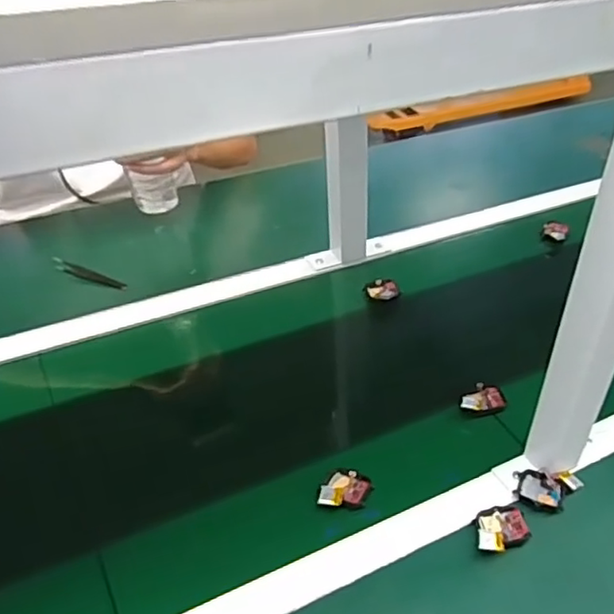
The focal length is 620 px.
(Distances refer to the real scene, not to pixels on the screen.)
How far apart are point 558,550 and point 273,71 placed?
435 mm

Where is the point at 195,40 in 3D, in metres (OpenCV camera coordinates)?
(-0.041, -0.102, 0.279)

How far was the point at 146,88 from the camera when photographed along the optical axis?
0.933ft

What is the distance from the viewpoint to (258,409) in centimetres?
133.1

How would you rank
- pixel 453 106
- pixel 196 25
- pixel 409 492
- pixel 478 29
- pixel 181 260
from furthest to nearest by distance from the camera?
pixel 453 106
pixel 181 260
pixel 409 492
pixel 478 29
pixel 196 25

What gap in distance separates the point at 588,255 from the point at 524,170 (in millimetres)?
695

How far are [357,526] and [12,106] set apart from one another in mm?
420

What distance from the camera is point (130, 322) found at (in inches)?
33.11

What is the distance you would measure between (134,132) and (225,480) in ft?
3.81

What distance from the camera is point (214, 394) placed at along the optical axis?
1349 mm

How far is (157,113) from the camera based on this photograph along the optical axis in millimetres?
291

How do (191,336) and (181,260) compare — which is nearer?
(181,260)

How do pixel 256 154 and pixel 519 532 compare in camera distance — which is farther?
pixel 256 154

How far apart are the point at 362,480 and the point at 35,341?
46.8 centimetres

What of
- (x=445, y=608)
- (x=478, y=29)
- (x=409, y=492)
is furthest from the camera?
(x=409, y=492)

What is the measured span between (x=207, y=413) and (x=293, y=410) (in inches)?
7.54

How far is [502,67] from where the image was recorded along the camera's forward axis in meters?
0.34

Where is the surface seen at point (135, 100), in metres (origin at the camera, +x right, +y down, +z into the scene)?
(-0.067, -0.081, 0.285)

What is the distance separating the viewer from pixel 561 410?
1.679 feet

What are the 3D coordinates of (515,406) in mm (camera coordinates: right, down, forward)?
(222, 106, 628)

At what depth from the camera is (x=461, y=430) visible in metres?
0.62

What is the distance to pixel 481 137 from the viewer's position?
3.801 ft

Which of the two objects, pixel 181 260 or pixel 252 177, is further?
pixel 252 177
